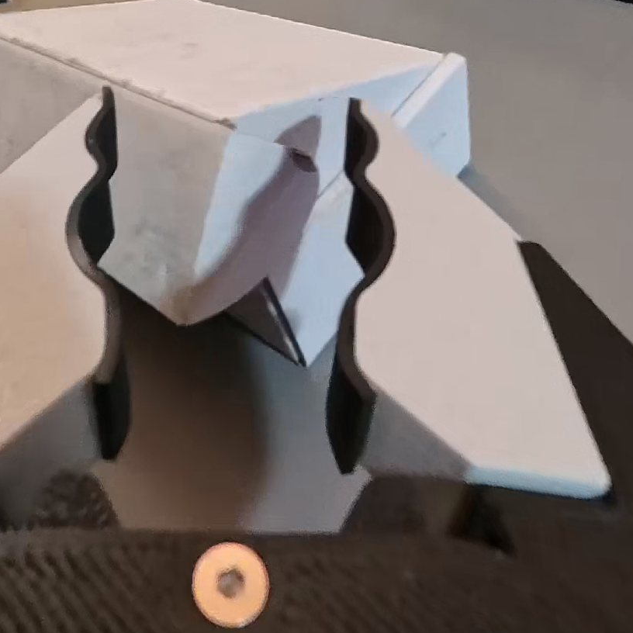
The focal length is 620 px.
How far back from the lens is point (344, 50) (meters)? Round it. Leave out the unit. 0.19
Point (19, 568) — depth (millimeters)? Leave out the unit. 55
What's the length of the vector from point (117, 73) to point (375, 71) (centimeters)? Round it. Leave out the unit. 8
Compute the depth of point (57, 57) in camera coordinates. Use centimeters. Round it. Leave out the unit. 17
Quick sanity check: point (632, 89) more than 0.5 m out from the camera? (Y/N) N
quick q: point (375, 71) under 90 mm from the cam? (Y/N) N
